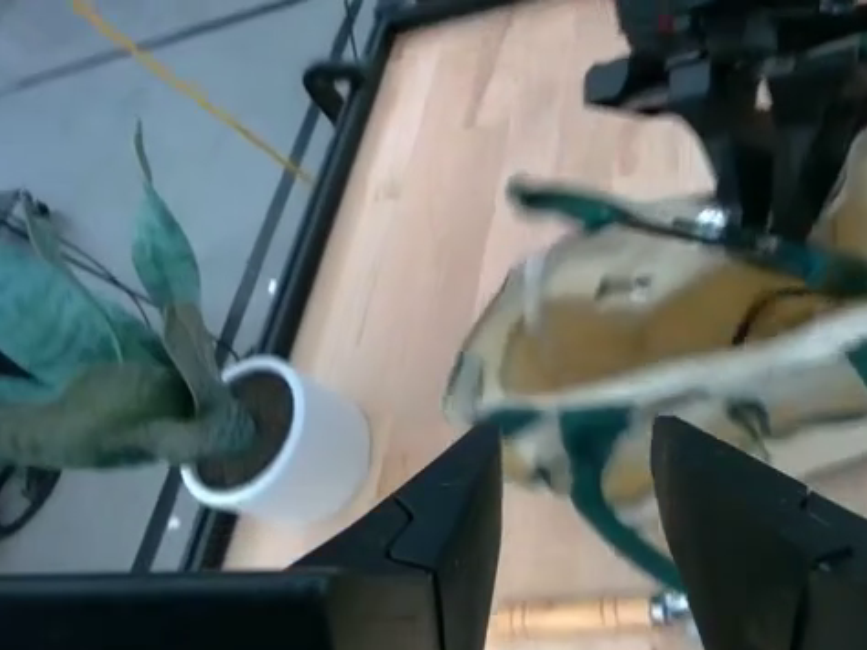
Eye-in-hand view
Operator: Work out how far the pale wooden handle @ (608,614) is from the camera's viewpoint. Give it in mm. No need to be exact.
Robot: 307 millimeters, roughly.
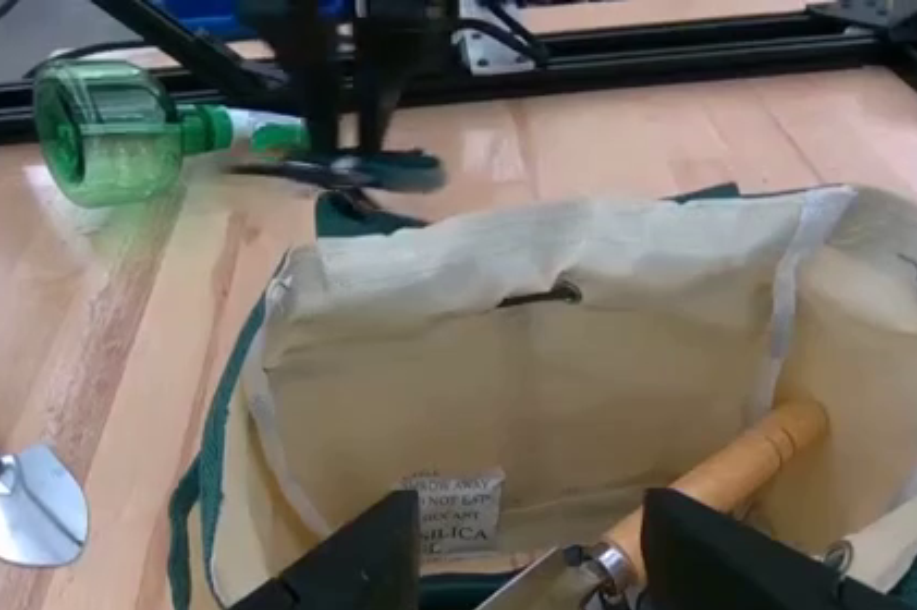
Operator: Work out how far the trowel @ (18,510) is from the camera's viewpoint. Give it in mm. No need to be exact.
Robot: 307 millimeters, roughly.
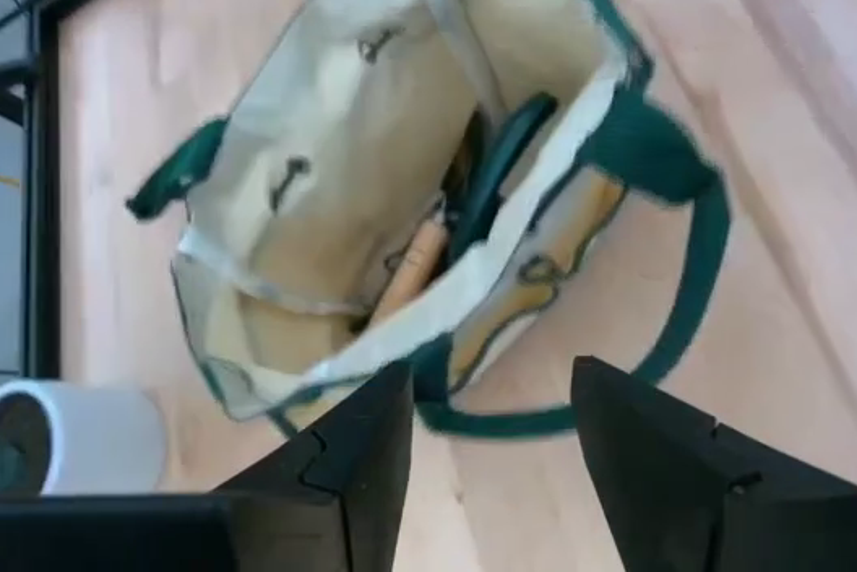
Operator: Work out how far the gardening bag @ (443,103) is from the camera's viewpoint. Give it in mm. No need to be exact.
Robot: 264 millimeters, roughly.
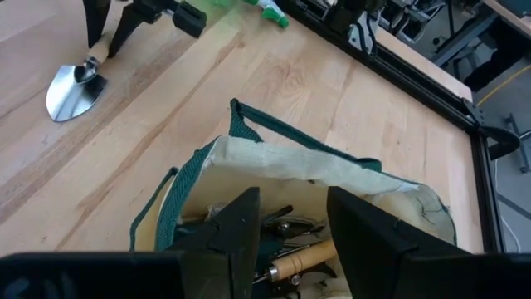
Operator: Work out how far the trowel @ (78,84) is from the camera's viewpoint. Give it in mm. No need to be exact.
Robot: 291 millimeters, roughly.
